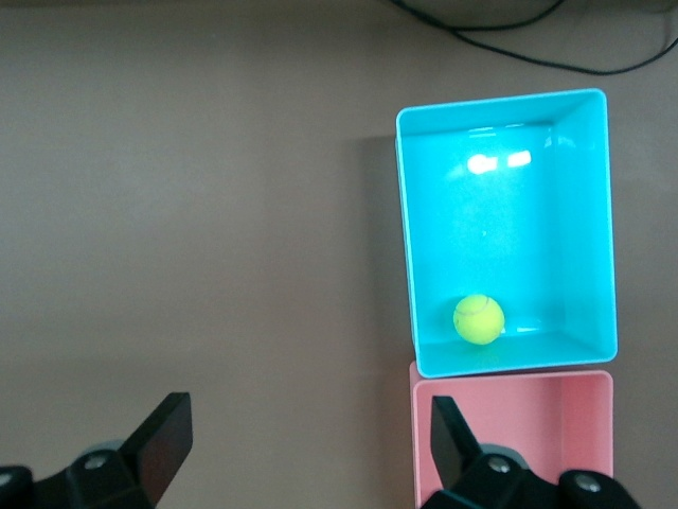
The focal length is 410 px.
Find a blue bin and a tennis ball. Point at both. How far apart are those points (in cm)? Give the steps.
Blue bin: pixel (506, 207), depth ≈ 58.0 cm
Tennis ball: pixel (479, 315), depth ≈ 55.3 cm
Gap across the image ≈ 15.7 cm
Depth gap = 58.0 - 55.3 = 2.7 cm
Total distance = √(gap across the image² + depth gap²) = √(15.7² + 2.7²) = 15.9 cm
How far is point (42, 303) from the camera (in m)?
0.60
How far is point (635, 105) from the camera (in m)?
0.56
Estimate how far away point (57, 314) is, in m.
0.60
